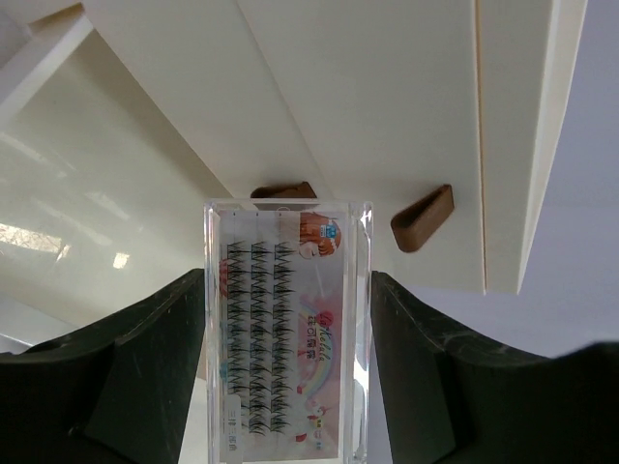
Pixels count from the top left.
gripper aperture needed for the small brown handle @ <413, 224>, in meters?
I'd say 0.017 m.
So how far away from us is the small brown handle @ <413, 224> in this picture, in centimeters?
17.9 cm from the camera.
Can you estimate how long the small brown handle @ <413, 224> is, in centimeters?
Around 3.3 cm long.
